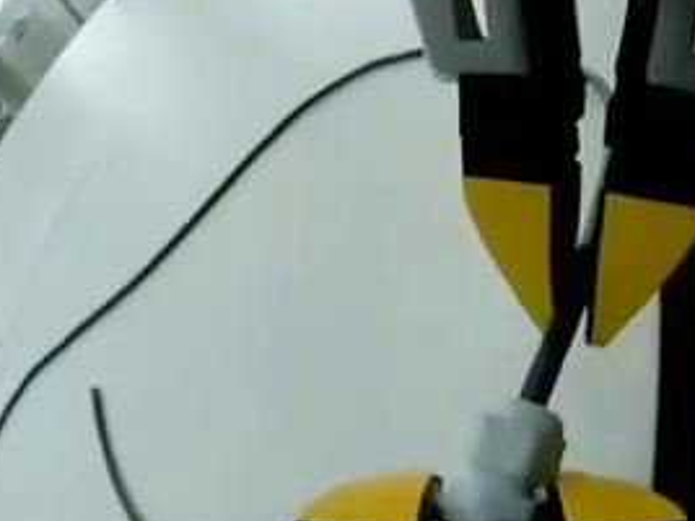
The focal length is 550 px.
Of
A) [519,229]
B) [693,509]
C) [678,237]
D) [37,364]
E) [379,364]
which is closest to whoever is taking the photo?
[678,237]

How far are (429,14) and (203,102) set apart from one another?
431mm

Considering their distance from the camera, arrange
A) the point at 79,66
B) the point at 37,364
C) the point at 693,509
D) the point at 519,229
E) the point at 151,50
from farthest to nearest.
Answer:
the point at 79,66, the point at 151,50, the point at 37,364, the point at 693,509, the point at 519,229

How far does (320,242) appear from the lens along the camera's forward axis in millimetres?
317

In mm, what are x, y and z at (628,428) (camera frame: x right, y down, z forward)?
(103, 66, 181)

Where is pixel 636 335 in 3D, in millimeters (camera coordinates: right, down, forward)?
(114, 32, 197)

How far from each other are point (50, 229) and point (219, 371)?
14.63 inches

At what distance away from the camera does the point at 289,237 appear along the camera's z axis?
0.333 meters

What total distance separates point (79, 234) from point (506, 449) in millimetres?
506

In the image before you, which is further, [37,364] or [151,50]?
[151,50]

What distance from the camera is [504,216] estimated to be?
0.117 m

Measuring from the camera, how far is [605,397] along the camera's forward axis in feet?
0.630

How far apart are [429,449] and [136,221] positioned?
0.330 m

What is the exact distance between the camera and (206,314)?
0.338 metres

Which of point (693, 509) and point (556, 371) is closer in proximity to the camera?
point (556, 371)

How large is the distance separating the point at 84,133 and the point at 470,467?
0.699 meters

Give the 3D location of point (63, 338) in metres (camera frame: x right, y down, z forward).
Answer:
(-0.247, 0.067, 0.424)

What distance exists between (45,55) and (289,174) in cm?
320.6

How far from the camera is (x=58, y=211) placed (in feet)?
1.856

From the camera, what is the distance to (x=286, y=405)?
0.889ft

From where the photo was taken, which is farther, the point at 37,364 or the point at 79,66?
the point at 79,66

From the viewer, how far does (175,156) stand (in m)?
0.470

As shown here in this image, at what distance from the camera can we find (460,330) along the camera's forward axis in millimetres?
242
